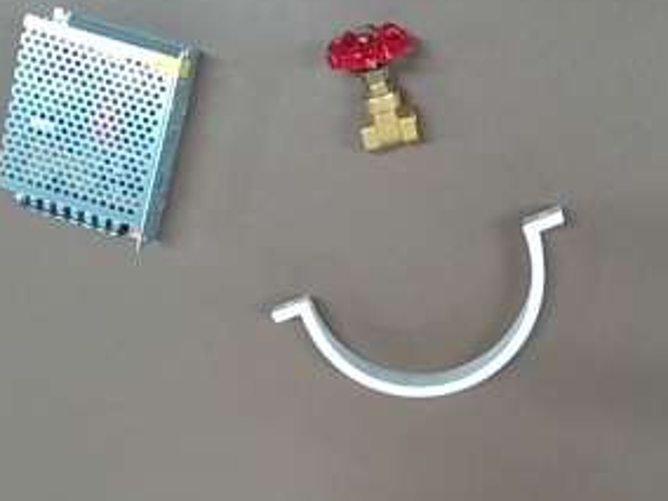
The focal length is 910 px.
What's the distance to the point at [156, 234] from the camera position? 24.6 inches or so.
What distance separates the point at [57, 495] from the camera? That's 26.6 inches.
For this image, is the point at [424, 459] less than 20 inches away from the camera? no
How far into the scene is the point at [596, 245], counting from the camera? 23.0 inches, roughly.
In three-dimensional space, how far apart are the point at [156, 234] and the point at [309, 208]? Close to 4.1 inches.
